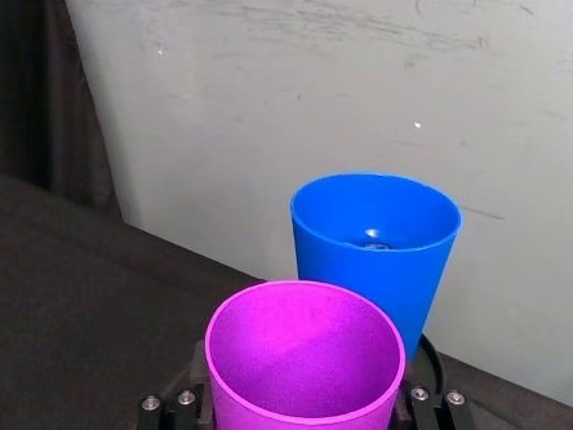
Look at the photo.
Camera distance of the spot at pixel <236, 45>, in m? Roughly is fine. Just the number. 0.67
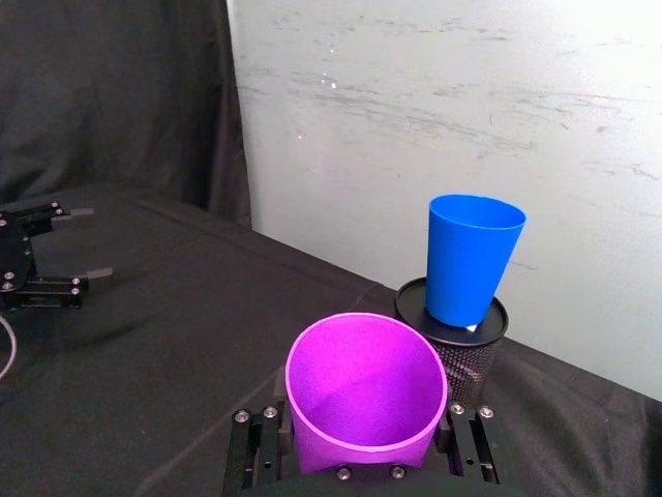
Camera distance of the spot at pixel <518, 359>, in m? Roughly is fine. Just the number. 0.40
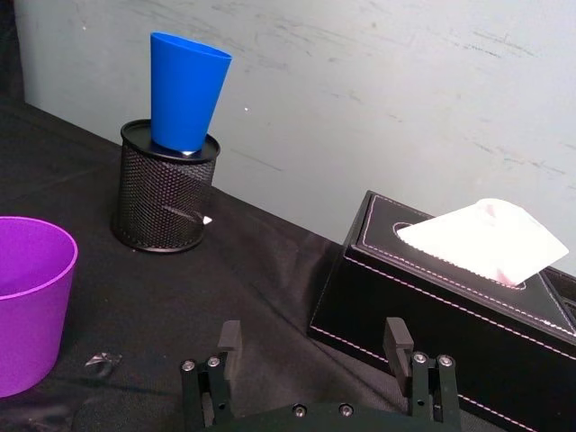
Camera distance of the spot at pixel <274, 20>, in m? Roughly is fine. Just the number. 0.62
